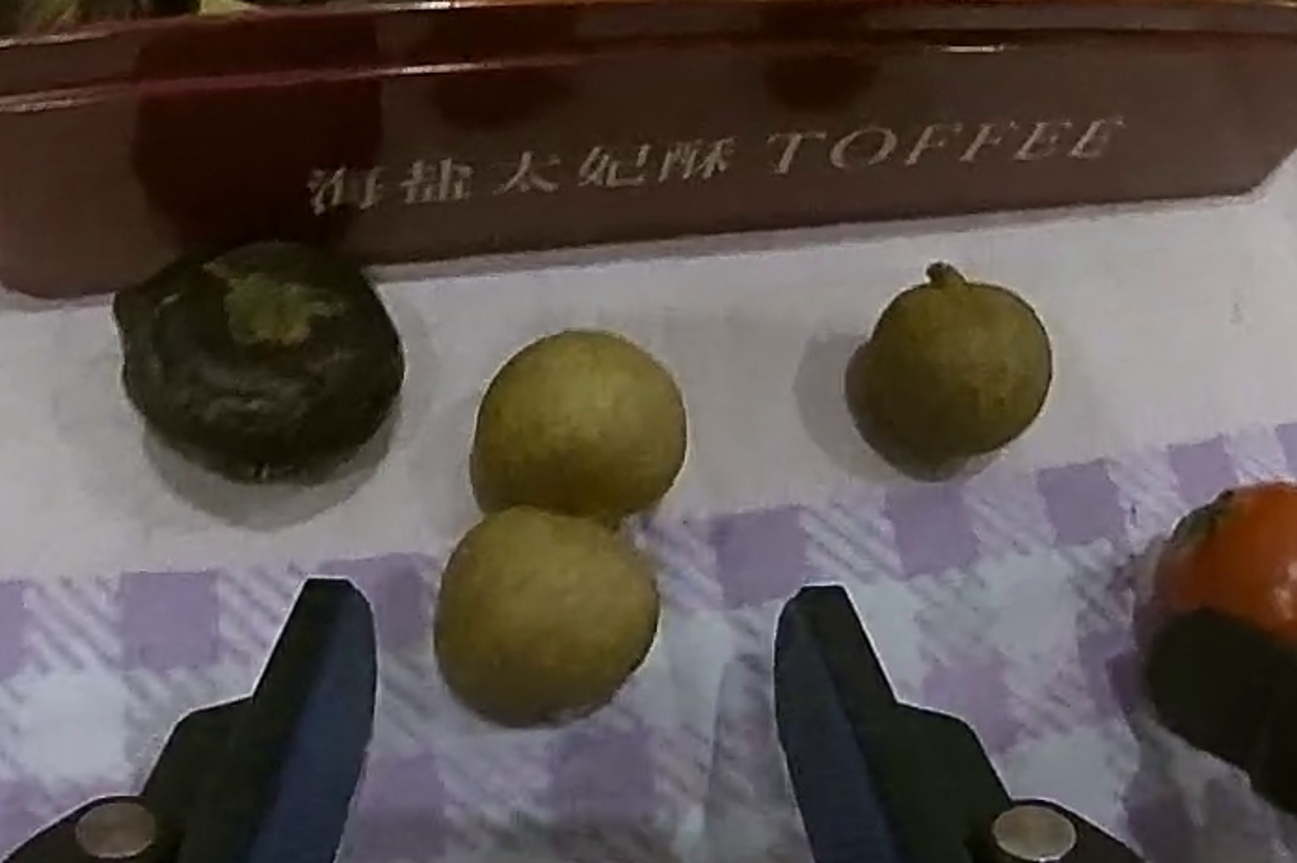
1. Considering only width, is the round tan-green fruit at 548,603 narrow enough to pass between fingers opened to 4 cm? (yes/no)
Yes.
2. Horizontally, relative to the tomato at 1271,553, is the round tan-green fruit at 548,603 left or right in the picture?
Left.
